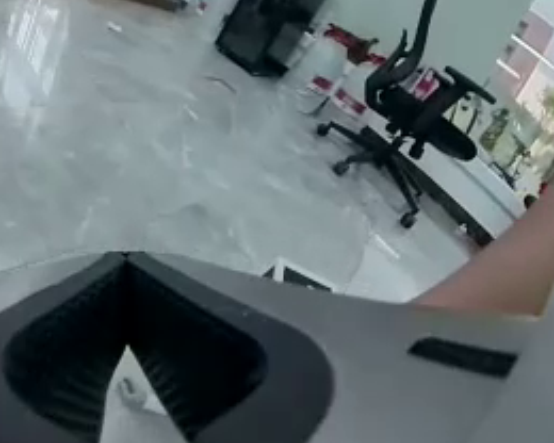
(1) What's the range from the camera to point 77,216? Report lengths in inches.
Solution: 20.6 inches
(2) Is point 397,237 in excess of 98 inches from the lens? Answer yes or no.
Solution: No
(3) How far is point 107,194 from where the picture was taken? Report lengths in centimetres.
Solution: 60.5 centimetres
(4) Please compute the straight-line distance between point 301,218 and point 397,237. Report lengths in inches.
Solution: 24.1 inches
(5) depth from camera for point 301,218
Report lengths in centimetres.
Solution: 108.3 centimetres
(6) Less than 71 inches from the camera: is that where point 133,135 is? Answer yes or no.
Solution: Yes
